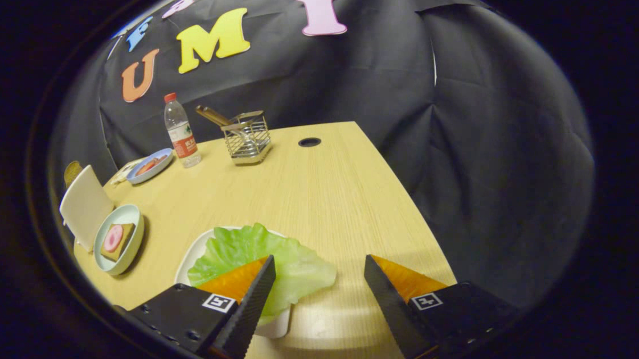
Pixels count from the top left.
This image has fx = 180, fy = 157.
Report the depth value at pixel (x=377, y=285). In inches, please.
4.2 inches
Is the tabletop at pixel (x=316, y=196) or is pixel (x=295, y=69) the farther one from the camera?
pixel (x=295, y=69)
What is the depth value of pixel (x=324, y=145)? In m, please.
0.431 metres
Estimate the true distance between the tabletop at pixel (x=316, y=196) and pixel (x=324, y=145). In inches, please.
8.0 inches
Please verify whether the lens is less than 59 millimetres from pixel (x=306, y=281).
no
